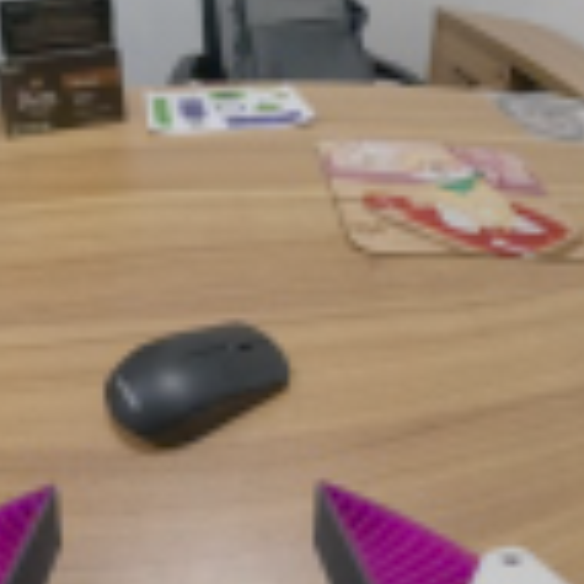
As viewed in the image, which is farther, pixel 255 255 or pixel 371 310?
pixel 255 255

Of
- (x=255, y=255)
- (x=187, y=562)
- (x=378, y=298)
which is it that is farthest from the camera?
(x=255, y=255)

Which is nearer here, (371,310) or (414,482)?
(414,482)

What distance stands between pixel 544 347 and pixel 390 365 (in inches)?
5.06

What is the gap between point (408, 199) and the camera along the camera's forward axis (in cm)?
49.9

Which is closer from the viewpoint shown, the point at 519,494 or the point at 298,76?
the point at 519,494

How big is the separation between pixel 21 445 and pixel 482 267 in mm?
369

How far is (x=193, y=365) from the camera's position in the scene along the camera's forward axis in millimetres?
288

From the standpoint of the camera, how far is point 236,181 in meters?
0.50

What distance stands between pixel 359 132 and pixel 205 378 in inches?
16.52

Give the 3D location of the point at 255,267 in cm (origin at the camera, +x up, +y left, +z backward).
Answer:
(1.9, 2.7, -40.3)

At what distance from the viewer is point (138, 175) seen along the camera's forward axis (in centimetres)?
50.0

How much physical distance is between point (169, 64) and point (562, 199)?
1.52 metres

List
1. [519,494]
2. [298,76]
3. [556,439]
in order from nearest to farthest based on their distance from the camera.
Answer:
1. [519,494]
2. [556,439]
3. [298,76]

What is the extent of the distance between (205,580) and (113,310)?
200mm

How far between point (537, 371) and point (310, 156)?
1.054ft

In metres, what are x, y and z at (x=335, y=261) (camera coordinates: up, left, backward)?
(0.024, -0.034, -0.418)

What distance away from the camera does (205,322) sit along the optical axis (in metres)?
0.35

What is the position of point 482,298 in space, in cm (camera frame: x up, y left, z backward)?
(-0.5, -15.0, -40.3)

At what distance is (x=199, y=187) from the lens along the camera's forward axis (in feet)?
1.60

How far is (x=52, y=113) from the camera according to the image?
55.4 cm

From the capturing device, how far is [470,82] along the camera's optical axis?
1.35m

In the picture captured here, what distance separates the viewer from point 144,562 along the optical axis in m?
0.23
